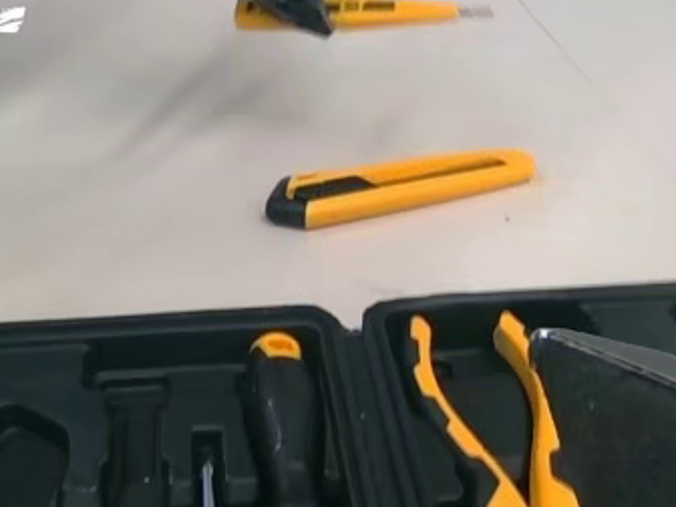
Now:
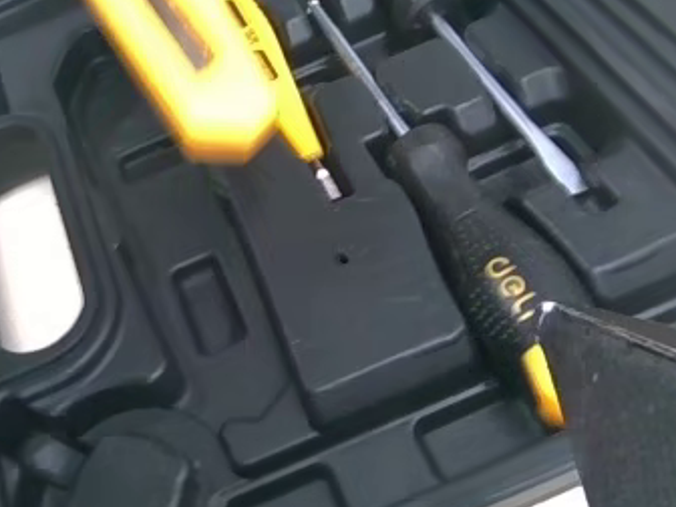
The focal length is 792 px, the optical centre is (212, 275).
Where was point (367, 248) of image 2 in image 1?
out of view
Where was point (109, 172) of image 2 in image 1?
out of view
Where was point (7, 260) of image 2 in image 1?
out of view
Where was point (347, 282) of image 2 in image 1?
out of view
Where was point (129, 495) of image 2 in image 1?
out of view
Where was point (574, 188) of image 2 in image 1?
out of view
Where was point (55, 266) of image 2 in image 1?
out of view
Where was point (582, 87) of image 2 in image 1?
out of view
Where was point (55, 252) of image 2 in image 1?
out of view
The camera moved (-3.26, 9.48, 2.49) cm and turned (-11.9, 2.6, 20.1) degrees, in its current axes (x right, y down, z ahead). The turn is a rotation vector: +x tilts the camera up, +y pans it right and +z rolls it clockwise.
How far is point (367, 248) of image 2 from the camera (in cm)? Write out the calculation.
Same point in image 1: out of view, so can't triangulate
Depth by eye ≈ 19.3 cm
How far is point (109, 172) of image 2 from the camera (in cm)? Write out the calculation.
Same point in image 1: out of view, so can't triangulate
Depth by eye ≈ 24.2 cm
